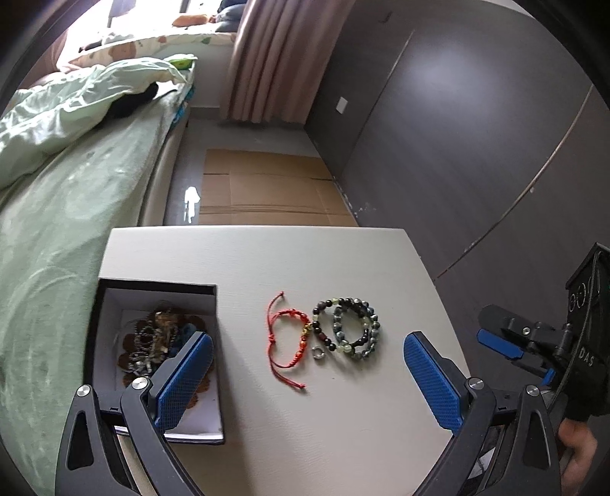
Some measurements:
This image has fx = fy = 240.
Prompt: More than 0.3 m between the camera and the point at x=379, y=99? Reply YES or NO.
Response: YES

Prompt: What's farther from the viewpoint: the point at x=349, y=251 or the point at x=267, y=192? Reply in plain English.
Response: Depth comparison of the point at x=349, y=251 and the point at x=267, y=192: the farther is the point at x=267, y=192.

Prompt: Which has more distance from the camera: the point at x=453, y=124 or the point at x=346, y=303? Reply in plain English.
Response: Between the point at x=453, y=124 and the point at x=346, y=303, the one that lies farther from the camera is the point at x=453, y=124.

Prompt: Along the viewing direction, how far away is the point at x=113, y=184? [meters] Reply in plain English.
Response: The depth of the point at x=113, y=184 is 0.26 m.

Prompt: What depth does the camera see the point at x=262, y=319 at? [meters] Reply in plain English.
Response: The camera is separated from the point at x=262, y=319 by 0.22 m.

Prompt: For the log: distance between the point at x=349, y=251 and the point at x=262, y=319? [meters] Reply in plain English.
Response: The point at x=349, y=251 and the point at x=262, y=319 sit about 0.15 m from each other.

